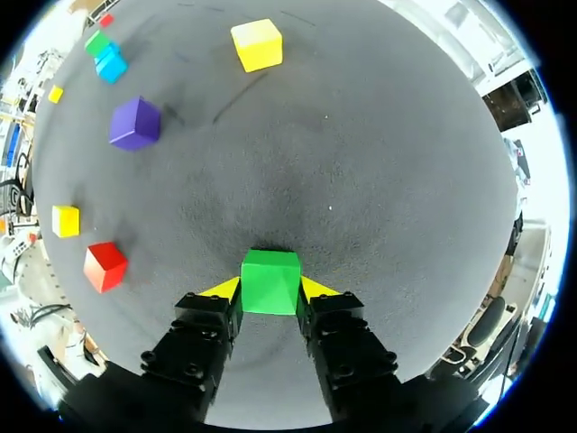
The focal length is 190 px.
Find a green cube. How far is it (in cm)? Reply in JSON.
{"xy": [269, 282], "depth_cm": 8.9}
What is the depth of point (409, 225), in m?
0.119
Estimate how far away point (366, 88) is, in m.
0.119
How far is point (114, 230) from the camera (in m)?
0.127
